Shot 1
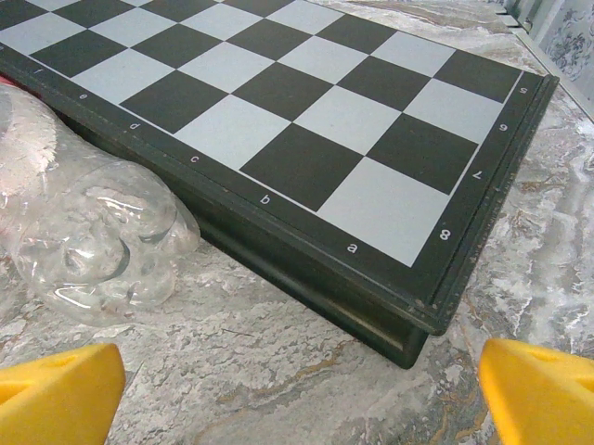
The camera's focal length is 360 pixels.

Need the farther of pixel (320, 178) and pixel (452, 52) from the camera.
pixel (452, 52)

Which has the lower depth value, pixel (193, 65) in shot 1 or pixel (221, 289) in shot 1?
pixel (221, 289) in shot 1

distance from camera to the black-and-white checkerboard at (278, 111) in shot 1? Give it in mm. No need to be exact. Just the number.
180

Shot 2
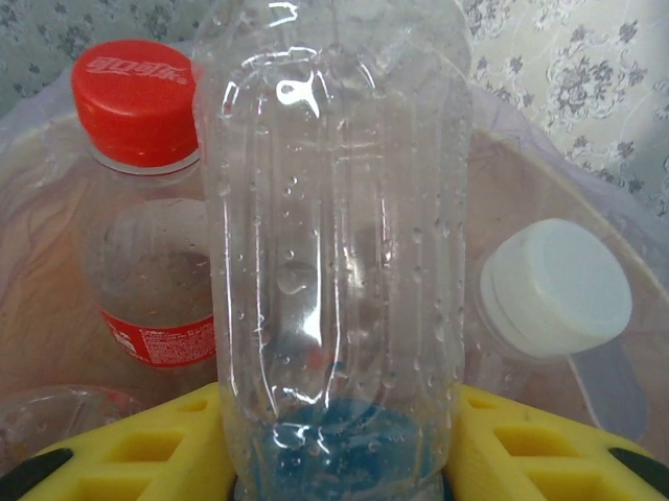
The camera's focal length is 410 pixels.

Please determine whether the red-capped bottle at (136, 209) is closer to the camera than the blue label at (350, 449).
no

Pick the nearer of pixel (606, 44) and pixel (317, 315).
pixel (317, 315)

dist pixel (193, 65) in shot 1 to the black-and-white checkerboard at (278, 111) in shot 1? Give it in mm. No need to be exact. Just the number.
65

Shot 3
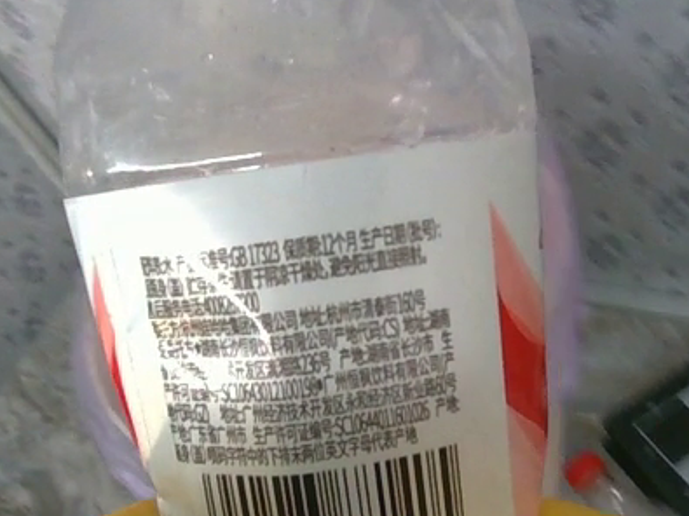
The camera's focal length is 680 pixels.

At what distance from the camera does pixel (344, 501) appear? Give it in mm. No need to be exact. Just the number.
71

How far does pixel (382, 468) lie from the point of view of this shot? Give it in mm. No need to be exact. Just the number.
71

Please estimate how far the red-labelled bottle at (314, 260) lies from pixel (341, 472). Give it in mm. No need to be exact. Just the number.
23

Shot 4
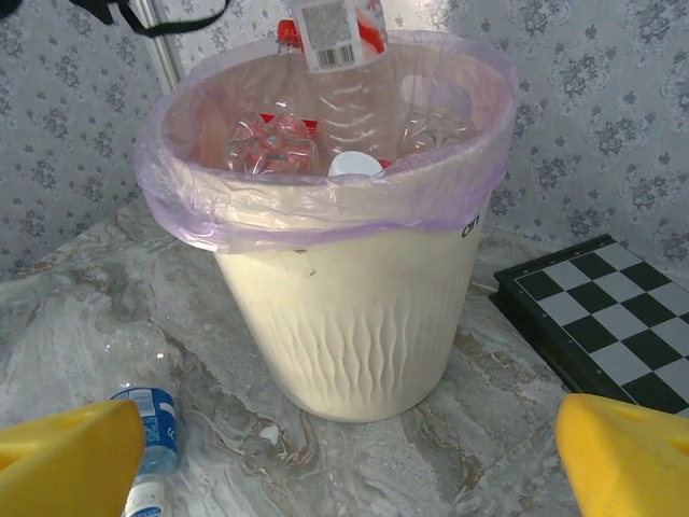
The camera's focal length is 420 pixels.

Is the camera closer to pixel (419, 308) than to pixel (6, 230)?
yes

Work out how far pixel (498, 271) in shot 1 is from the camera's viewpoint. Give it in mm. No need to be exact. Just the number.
174

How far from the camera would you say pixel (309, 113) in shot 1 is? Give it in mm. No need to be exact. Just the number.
179

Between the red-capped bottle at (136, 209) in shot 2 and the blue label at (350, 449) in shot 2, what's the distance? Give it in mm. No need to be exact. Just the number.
93

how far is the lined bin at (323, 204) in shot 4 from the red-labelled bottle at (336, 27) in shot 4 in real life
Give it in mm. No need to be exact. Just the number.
161

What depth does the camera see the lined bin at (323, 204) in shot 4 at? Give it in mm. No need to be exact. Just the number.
218

